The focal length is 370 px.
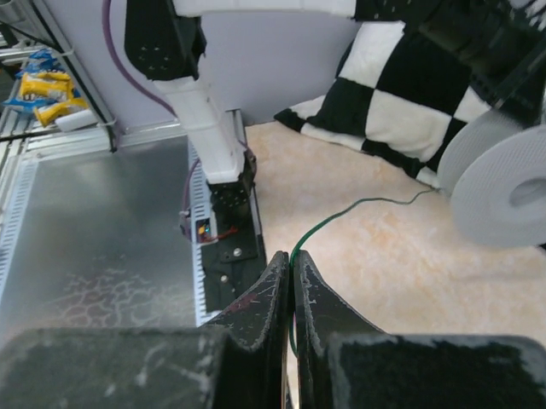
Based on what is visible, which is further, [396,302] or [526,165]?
[396,302]

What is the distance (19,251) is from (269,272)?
788mm

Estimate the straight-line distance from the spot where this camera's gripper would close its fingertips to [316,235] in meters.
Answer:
0.543

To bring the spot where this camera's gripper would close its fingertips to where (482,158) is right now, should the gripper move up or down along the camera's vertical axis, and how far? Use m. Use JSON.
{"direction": "up", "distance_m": 0.073}

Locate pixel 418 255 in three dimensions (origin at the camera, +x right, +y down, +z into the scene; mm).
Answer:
(259, 90, 636)

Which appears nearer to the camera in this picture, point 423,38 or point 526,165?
point 526,165

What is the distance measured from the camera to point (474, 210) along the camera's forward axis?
17.61 inches

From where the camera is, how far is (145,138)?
34.73 inches

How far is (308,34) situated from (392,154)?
31.3cm

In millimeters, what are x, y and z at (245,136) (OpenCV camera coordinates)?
(-62, -155, 856)

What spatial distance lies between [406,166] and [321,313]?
707 millimetres

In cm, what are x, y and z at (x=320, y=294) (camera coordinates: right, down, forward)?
(1.3, 2.4, 9.7)

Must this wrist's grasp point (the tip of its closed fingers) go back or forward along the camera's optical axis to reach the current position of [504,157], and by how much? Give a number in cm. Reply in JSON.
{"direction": "forward", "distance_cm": 24.3}

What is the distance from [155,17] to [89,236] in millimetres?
507

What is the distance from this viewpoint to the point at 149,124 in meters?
0.899

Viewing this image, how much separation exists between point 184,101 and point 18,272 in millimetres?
501

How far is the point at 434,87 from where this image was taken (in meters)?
0.614

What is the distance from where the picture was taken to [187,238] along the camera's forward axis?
0.710 meters

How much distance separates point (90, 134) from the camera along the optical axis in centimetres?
91.0

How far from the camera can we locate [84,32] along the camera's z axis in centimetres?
71.2

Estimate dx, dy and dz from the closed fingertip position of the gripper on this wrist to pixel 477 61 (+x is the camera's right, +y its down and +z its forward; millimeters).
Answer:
(211, -175, 229)

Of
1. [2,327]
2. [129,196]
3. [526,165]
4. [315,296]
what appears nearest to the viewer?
[315,296]

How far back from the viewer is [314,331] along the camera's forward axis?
0.073 m

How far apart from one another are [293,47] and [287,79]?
82mm

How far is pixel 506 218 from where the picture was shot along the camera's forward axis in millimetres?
454

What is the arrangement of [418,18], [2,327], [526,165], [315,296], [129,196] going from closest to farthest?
[315,296]
[418,18]
[526,165]
[2,327]
[129,196]

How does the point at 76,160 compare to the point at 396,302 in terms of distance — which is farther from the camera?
the point at 76,160
